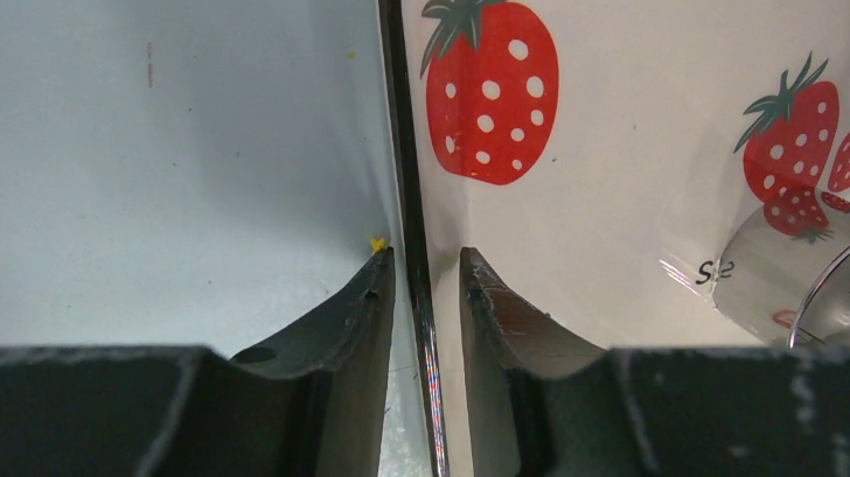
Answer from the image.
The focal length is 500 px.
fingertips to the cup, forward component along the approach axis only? 0.7 inches
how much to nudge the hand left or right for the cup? 5.5 inches right
